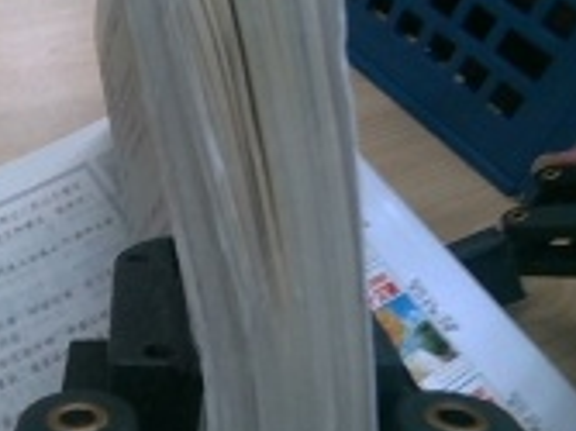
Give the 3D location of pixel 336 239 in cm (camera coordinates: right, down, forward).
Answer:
(0.4, 0.2, 7.6)

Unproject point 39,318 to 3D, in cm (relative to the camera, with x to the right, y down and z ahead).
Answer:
(-6.5, 2.7, 18.8)

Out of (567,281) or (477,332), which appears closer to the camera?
(477,332)

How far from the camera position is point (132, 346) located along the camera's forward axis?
81mm

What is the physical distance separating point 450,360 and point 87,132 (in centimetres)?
13.4

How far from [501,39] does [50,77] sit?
0.171 metres

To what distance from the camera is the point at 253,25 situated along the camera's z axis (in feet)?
0.247

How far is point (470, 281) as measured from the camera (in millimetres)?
254

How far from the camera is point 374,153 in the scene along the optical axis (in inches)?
12.19

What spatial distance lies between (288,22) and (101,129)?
0.601ft

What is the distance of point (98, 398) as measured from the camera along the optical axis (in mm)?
74

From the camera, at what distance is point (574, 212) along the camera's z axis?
239 mm

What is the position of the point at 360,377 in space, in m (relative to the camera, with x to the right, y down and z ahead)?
(0.007, 0.016, 0.074)

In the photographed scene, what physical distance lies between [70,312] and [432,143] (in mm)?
189

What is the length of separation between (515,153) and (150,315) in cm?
25.4

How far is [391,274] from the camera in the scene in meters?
0.246

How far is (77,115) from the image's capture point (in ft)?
0.854

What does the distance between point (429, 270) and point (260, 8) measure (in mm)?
186

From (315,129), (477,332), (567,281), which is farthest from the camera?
(567,281)

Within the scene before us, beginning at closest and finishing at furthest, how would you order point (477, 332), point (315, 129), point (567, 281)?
point (315, 129) → point (477, 332) → point (567, 281)

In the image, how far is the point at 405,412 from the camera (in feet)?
0.250

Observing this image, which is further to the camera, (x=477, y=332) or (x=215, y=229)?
(x=477, y=332)
